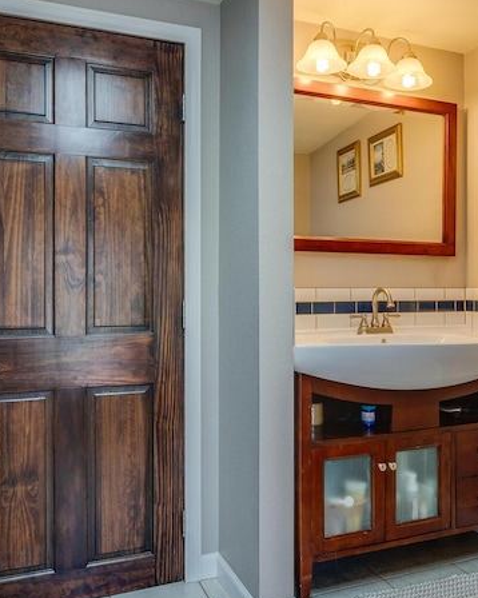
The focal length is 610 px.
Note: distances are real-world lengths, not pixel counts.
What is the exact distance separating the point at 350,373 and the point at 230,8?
1.41 metres

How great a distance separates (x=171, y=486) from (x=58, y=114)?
4.64 ft

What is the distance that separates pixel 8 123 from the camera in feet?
7.03

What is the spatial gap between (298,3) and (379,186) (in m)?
0.79

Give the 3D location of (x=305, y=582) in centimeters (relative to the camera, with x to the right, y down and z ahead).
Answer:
(23, 97, 206)

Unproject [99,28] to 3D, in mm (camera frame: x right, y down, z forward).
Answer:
(-495, -971, 2231)

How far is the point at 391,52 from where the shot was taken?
8.54 ft

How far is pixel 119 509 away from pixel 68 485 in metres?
0.21

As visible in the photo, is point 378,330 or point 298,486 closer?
point 298,486

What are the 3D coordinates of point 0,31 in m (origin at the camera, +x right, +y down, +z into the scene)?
(-0.80, -0.91, 2.13)

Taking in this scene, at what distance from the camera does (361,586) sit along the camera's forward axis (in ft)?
7.31

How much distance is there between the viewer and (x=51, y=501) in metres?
2.21

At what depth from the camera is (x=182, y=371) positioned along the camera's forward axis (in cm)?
234

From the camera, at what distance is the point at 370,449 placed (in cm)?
216

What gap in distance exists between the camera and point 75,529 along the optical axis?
223 centimetres

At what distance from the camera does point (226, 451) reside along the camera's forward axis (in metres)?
2.31

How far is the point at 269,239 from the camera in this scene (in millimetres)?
1978

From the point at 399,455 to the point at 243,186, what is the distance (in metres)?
1.15

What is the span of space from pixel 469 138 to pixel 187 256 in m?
1.45
